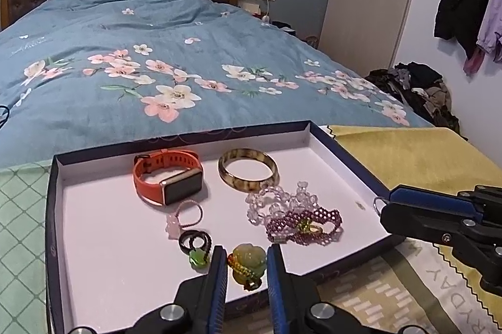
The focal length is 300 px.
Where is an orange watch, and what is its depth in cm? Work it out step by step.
Location: (178, 187)
Edge pixels: (134, 184), (202, 168)
Size in the image = sqrt((202 - 134)**2 + (184 - 168)**2) = 70 px
True size ~ 6.2 cm
Distance from the camera = focal length * true size / size in the image = 300 * 6.2 / 70 = 26.6 cm
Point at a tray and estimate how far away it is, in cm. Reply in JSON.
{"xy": [113, 262], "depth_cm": 20.6}
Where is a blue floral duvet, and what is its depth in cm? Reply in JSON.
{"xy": [93, 68], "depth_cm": 59.2}
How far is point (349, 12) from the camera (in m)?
2.108
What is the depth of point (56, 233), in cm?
19.5
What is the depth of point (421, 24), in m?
1.532
